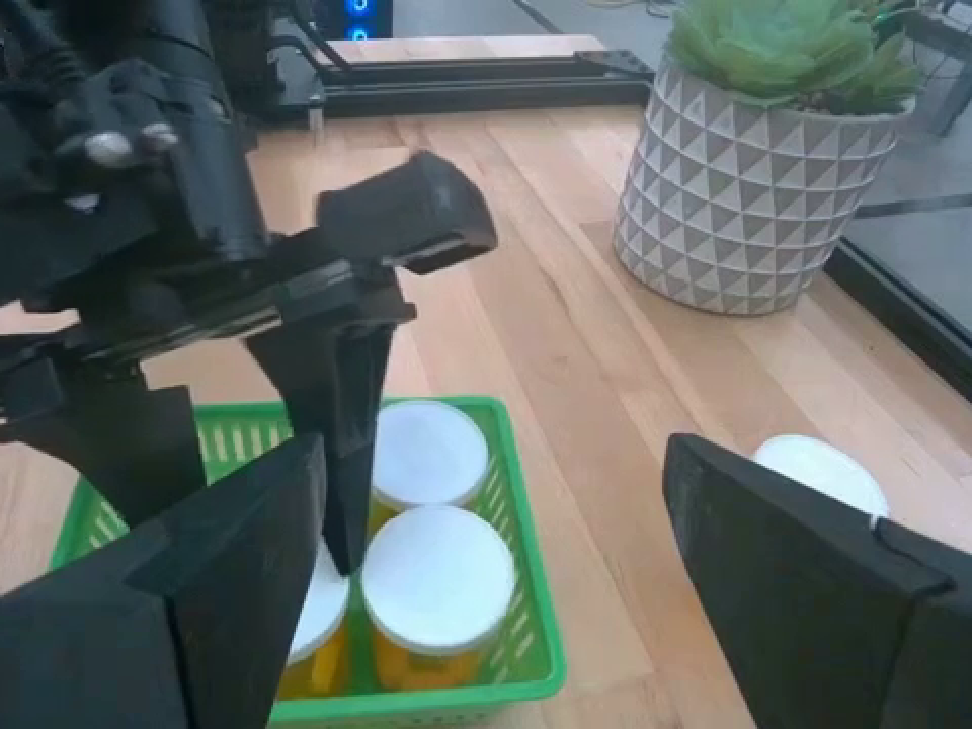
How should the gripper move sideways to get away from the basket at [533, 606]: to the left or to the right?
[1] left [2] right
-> [1] left
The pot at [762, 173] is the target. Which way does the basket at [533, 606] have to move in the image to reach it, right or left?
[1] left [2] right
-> [2] right
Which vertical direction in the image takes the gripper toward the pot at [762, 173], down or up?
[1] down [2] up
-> [2] up
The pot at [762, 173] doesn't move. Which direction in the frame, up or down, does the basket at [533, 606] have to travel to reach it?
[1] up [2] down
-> [1] up
